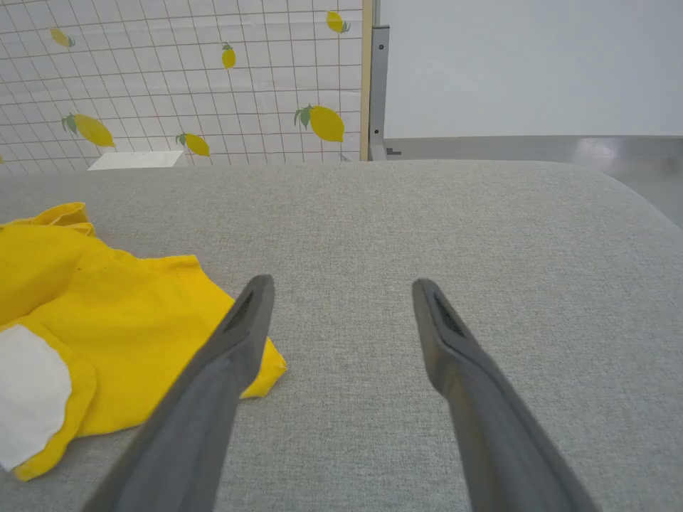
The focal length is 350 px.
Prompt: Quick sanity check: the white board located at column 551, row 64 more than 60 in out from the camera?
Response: no

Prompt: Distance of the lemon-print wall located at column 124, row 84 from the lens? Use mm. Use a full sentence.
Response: The lemon-print wall located at column 124, row 84 is at a depth of 762 mm.

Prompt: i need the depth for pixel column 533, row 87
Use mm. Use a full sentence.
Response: Along the camera's viewing axis, pixel column 533, row 87 is 941 mm out.

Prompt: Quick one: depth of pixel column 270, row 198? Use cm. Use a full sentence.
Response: The distance from the camera to pixel column 270, row 198 is 33.5 cm.

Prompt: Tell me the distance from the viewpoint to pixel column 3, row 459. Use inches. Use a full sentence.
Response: Looking through the camera, pixel column 3, row 459 is about 6.1 in away.

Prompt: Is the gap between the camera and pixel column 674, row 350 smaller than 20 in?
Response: yes

